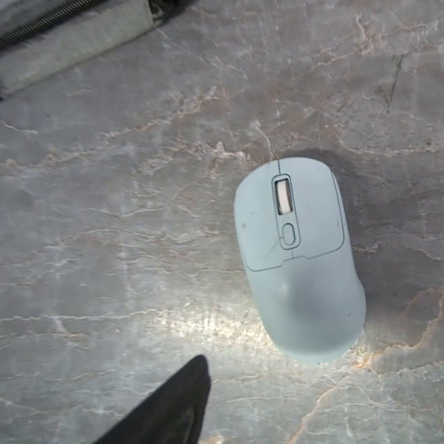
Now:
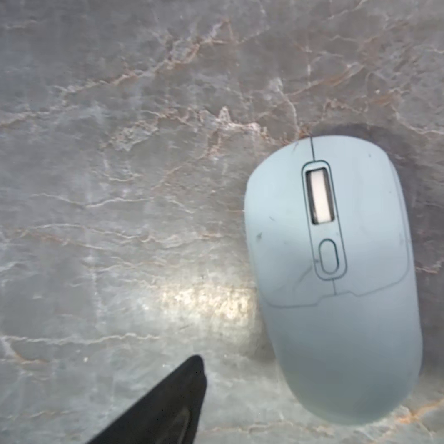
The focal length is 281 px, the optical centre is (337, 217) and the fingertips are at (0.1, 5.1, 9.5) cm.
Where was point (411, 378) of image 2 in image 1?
[356, 321]
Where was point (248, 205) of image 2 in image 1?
[236, 206]
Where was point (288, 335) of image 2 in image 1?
[263, 290]
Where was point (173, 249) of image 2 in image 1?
[184, 244]
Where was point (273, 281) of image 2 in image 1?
[253, 254]
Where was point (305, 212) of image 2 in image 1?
[274, 207]
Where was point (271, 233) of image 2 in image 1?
[251, 223]
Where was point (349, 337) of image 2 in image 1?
[304, 289]
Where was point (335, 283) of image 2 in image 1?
[292, 250]
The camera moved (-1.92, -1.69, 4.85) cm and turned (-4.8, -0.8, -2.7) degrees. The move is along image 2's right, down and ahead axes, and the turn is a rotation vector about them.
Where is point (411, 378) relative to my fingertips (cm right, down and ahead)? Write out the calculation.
In image 1: (356, 321)
Lens distortion: small
With the camera's turn undone = (356, 321) rotated by (4.8, 0.8, 2.7) degrees = (355, 296)
Parallax in y = 296 - 378 = -82 px
Pixels from centre = 296 - 217 = 79 px
Depth = (focal length * move down - pixels from centre * move ahead) / parallax = (281 * (-1.69) - 79 * 4.85) / (-82) = (-474.89 - 383.15) / (-82) = -858.04 / (-82) = 10.5 cm
Right of the camera: about 2.8 cm
Down from the camera: about 5.6 cm
Offset = (right, down, depth) - fingertips = (2.8, 5.6, 10.5) - (0.1, 5.1, 9.5) = (2.7, 0.5, 1.0) cm
Would closing now pinch that exact spot? maybe
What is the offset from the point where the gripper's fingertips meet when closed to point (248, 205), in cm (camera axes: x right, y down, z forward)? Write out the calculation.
In image 1: (236, 206)
Lens distortion: small
With the camera's turn undone = (236, 206) rotated by (4.8, 0.8, 2.7) degrees = (241, 178)
Parallax in y = 178 - 205 = -27 px
Pixels from centre = 178 - 217 = -39 px
Depth = (focal length * move down - pixels from centre * move ahead) / parallax = (281 * (-1.69) - (-39) * 4.85) / (-27) = (-474.89 - (-189.15)) / (-27) = -285.74 / (-27) = 10.6 cm
Right of the camera = (x - centre x) * depth / focal length = (248 - 337) * 10.6 / 281 = -3.4 cm
Down from the camera = (y - centre y) * depth / focal length = (205 - 217) * 10.6 / 281 = -0.5 cm
Offset = (right, down, depth) - fingertips = (-3.4, -0.5, 10.6) - (0.1, 5.1, 9.5) = (-3.5, -5.6, 1.1) cm
Would closing now pinch that exact spot? no
